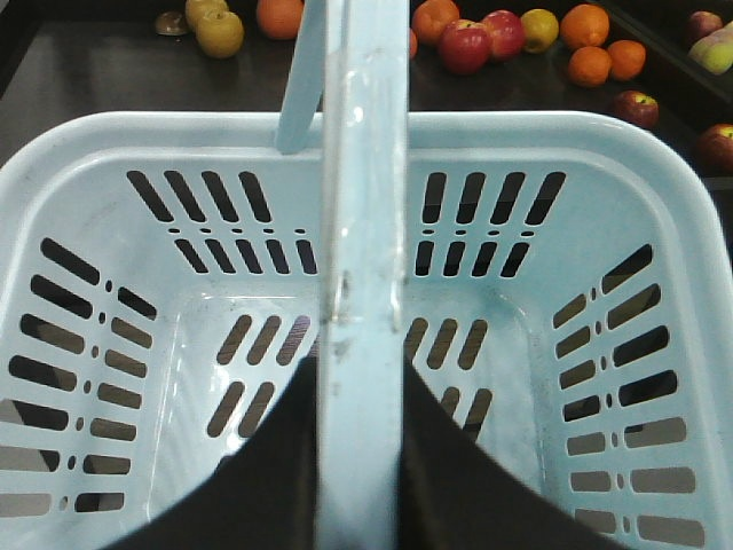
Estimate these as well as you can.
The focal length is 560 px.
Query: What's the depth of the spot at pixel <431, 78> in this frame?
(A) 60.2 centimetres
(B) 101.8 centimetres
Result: (B) 101.8 centimetres
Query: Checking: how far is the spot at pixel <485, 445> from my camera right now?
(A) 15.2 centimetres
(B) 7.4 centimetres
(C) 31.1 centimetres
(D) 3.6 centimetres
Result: (C) 31.1 centimetres
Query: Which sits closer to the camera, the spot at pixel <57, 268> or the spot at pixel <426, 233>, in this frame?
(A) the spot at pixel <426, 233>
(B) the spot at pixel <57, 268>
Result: (B) the spot at pixel <57, 268>
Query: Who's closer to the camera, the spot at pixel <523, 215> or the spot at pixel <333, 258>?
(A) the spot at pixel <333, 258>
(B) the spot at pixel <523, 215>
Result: (A) the spot at pixel <333, 258>
